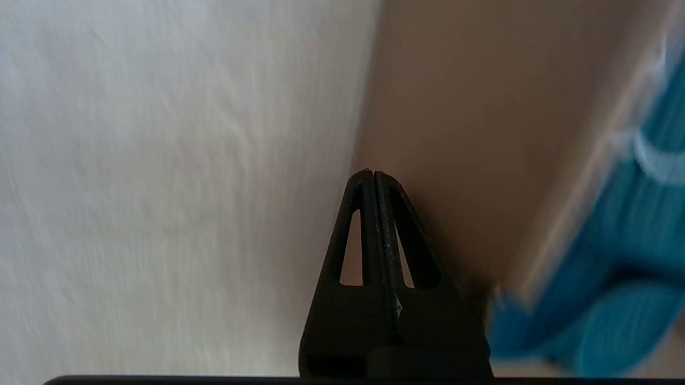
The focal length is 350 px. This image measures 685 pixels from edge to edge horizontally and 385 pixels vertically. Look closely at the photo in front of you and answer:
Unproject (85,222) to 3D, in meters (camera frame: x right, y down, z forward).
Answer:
(-0.132, 0.013, 0.176)

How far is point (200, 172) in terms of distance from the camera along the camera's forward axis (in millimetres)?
174

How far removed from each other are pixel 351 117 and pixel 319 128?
0.056 ft

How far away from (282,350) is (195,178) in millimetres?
152

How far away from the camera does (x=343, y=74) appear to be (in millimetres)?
163

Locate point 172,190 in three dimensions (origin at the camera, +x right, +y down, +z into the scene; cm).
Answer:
(-8.7, -0.4, 17.6)

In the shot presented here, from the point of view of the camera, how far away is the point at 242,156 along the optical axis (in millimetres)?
174

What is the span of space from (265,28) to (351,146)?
0.225 ft

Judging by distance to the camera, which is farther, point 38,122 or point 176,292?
point 176,292

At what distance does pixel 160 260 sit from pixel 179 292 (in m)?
0.027

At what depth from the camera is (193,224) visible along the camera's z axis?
0.188 meters

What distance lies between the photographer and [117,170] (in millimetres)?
166

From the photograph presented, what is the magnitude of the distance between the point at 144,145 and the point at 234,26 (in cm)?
7.0

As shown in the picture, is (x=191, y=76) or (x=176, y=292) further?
(x=176, y=292)

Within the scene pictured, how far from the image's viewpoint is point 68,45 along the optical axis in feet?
0.457

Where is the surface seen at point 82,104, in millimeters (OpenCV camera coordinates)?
(-114, -41, 150)

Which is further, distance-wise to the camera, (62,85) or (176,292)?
(176,292)

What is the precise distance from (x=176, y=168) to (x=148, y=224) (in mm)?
37

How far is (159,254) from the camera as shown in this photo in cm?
19.3

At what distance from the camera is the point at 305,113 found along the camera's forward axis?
169mm

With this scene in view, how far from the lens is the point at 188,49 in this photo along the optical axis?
0.480 feet
